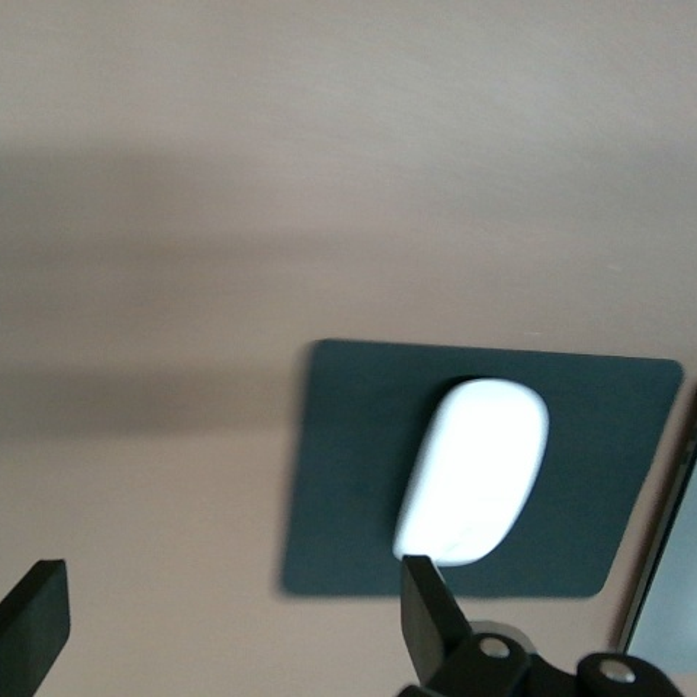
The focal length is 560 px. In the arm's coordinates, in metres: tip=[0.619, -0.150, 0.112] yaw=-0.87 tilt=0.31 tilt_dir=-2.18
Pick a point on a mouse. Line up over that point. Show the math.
Mouse: at (482, 446)
Spot straight below the gripper: (230, 389)
Error right in the image ≈ 0.121 m
Error up in the image ≈ -0.027 m
Image right, in the arm's axes = (cos(yaw), sin(yaw)) = (cos(-0.87), sin(-0.87)) = (0.645, -0.764)
Image up, in the arm's axes = (-sin(yaw), cos(yaw)) = (0.764, 0.645)
Move = error right × image right + error up × image up = 0.121 × (0.645, -0.764) + (-0.027) × (0.764, 0.645) = (0.057, -0.110) m
Target = tip + move = (0.619, -0.150) + (0.057, -0.110) = (0.676, -0.260) m
Distance to move = √(0.057² + (-0.110)²) = 0.124 m
Lined up already (within 0.02 m)? 0.124 ≥ 0.02, so no
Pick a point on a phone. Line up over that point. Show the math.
Phone: at (680, 617)
Spot straight below the gripper: (230, 389)
Error right in the image ≈ 0.275 m
Error up in the image ≈ -0.175 m
Image right, in the arm's axes = (cos(yaw), sin(yaw)) = (cos(-0.87), sin(-0.87)) = (0.645, -0.764)
Image up, in the arm's axes = (-sin(yaw), cos(yaw)) = (0.764, 0.645)
Move = error right × image right + error up × image up = 0.275 × (0.645, -0.764) + (-0.175) × (0.764, 0.645) = (0.044, -0.323) m
Target = tip + move = (0.619, -0.150) + (0.044, -0.323) = (0.663, -0.473) m
Distance to move = √(0.044² + (-0.323)²) = 0.326 m
Lined up already (within 0.02 m)? 0.326 ≥ 0.02, so no
